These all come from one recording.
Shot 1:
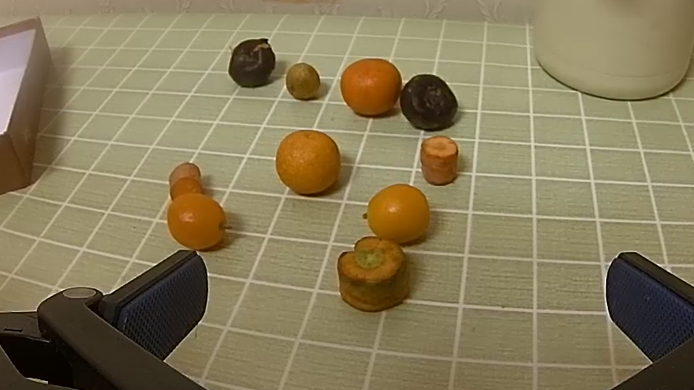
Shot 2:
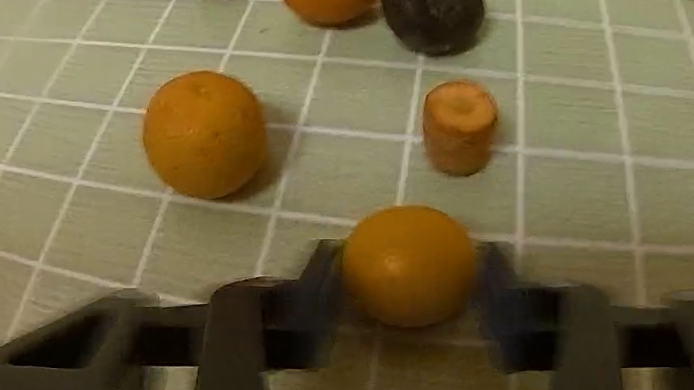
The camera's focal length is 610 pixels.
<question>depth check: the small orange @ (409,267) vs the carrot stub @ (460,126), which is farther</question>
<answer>carrot stub</answer>
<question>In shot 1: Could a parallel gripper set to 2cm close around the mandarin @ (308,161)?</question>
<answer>No</answer>
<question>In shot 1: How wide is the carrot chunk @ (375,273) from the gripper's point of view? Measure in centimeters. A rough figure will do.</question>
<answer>4</answer>
